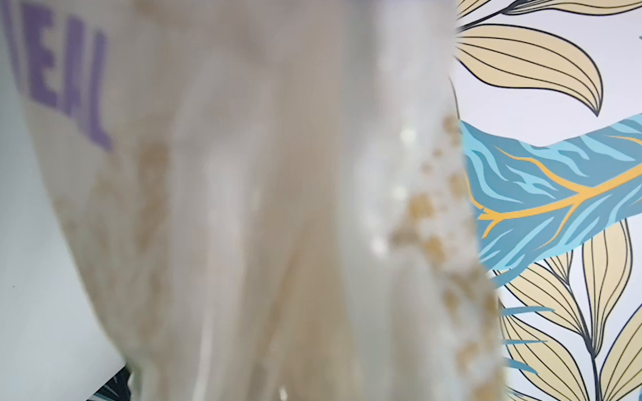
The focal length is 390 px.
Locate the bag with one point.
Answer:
(252, 199)

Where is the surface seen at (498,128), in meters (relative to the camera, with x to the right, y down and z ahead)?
(0.251, -0.101, 0.619)

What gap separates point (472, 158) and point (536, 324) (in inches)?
10.46

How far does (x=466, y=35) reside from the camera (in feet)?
1.945

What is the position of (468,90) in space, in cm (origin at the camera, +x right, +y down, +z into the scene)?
(21.0, -15.3, 61.4)

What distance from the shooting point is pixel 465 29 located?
0.590 m

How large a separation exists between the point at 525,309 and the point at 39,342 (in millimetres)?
670

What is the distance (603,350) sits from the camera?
671 millimetres

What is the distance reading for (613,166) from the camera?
599 millimetres

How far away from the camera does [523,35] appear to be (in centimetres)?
57.7

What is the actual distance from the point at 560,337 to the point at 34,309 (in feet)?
2.355

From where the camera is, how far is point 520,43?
58.1 centimetres

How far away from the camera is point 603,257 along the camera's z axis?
0.635 m

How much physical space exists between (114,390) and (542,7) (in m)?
0.798

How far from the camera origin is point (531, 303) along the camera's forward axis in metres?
0.677
